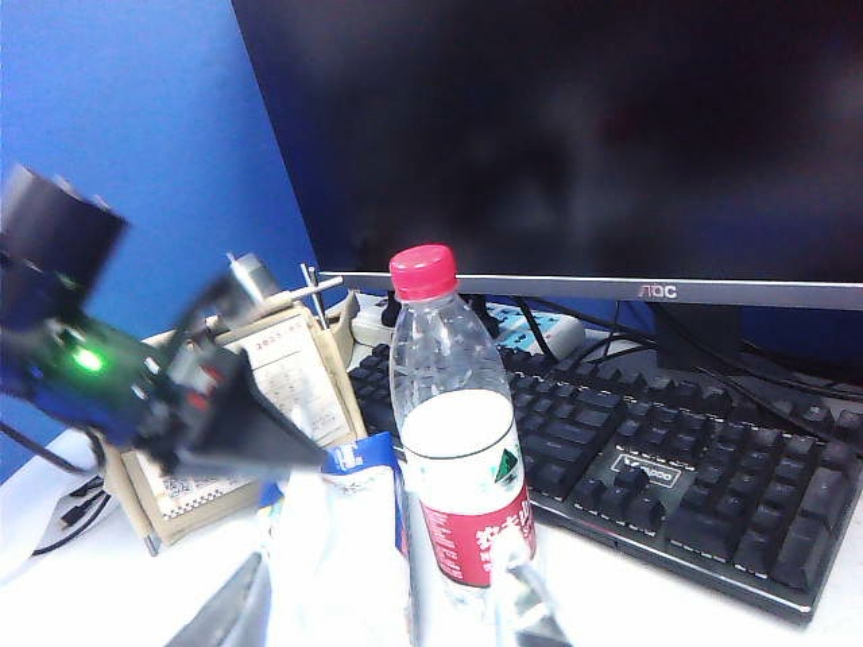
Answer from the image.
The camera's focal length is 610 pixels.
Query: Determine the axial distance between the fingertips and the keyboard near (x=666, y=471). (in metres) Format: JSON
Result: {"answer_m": 0.230}
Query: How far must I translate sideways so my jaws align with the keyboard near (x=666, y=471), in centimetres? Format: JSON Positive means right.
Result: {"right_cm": 15.1}
